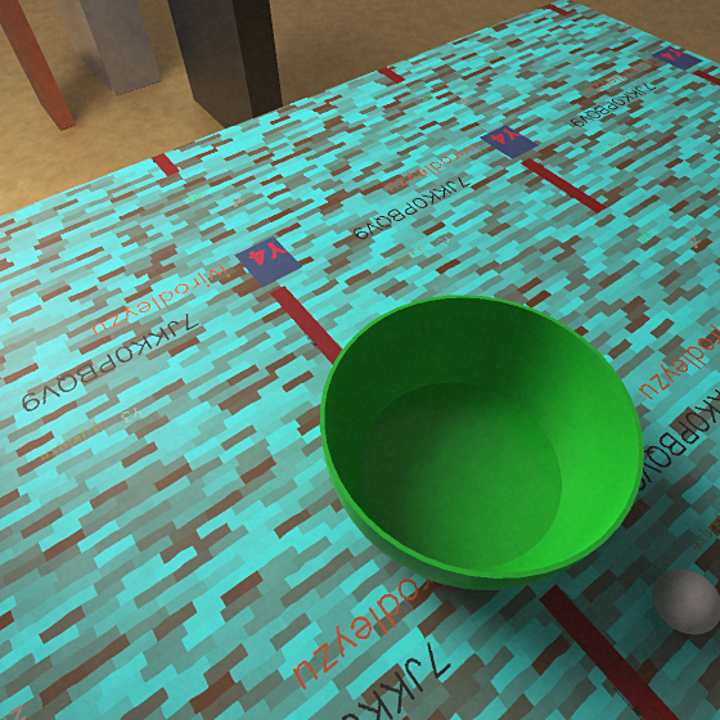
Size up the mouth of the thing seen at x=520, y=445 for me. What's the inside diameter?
Around 9 inches
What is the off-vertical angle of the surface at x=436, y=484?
Around 90°
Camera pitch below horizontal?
Around 54°
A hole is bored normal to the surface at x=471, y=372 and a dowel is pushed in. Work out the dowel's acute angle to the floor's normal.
Around 56°
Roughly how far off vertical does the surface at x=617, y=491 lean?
Around 5°
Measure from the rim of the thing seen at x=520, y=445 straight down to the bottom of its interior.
Around 4 inches
